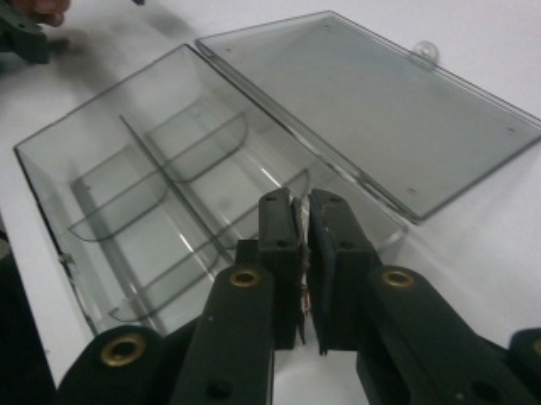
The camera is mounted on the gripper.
I'd like the distance from the camera to the lid at (379,93). Report lengths in cm. No need to be exact.
24 centimeters
Looking at this photo, is the box at (161,169) farther from the camera than point (185,259)?
yes
Ranking point (469,259) and point (518,71) by distance from the camera, which comes out farther?
point (518,71)
Who's closer to the camera, point (60,59) or point (249,95)?
point (249,95)
